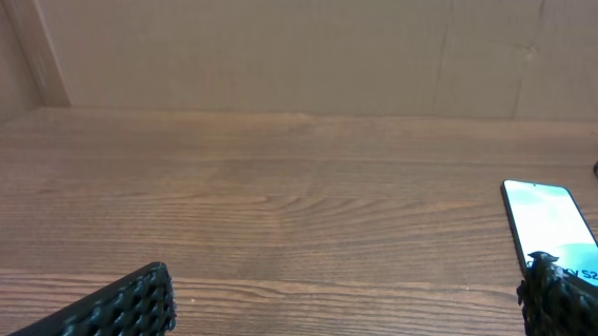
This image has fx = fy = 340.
Along the gripper's pointing direction, the phone lies ahead of the fingertips by 0.214 m.
In this image, the phone sits on the gripper's right.
